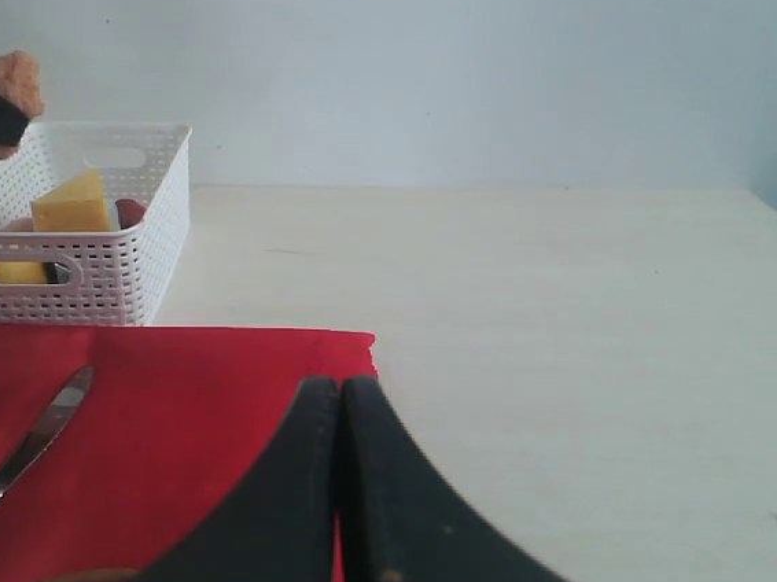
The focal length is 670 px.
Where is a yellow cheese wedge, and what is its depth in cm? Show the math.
Pixel: (70, 209)
Edge pixels: (31, 212), (104, 199)
Apparent span = √((104 - 31)² + (212 - 199)²) = 74 px
True span ≈ 4.9 cm
Depth = focal length × true span / apparent span = 670 × 4.9 / 74 = 44.4 cm
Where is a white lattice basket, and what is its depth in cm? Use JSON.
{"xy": [122, 268], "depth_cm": 43.8}
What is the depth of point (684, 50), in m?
0.629
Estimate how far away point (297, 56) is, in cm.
63.9
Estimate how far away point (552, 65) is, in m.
0.639
